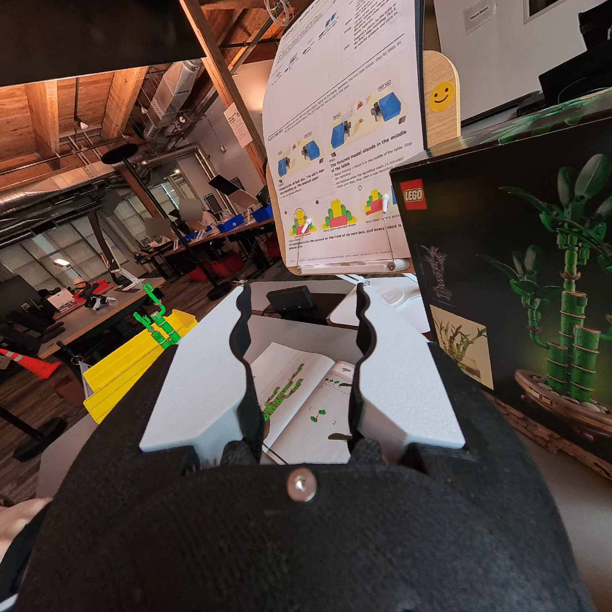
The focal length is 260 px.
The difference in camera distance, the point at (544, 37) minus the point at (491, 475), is 2.60 meters.
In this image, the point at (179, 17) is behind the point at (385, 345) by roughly 2.55 meters.
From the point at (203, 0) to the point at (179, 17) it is 0.52 meters.
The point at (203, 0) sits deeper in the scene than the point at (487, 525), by 2.82 meters.
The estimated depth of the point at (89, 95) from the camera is 4.44 meters.
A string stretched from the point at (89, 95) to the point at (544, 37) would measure 6.51 meters.
